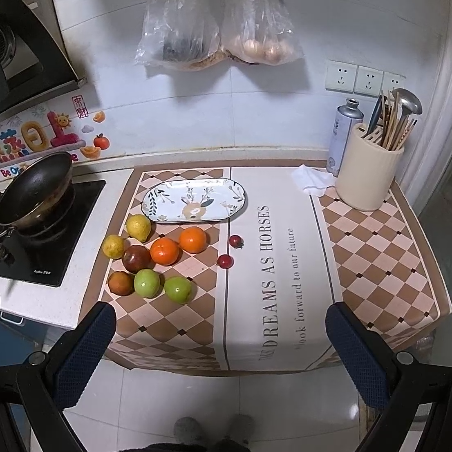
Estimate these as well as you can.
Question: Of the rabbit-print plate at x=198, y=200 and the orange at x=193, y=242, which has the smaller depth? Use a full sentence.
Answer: For the rabbit-print plate at x=198, y=200 versus the orange at x=193, y=242, closer to the camera is the orange.

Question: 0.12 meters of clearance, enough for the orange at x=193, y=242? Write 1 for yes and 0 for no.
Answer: 1

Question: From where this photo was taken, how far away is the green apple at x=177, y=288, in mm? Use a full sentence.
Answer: From where the picture was taken, the green apple at x=177, y=288 is about 473 millimeters away.

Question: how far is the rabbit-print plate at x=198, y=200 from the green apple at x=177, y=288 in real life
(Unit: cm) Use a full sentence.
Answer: The actual distance between the green apple at x=177, y=288 and the rabbit-print plate at x=198, y=200 is close to 28.1 centimeters.

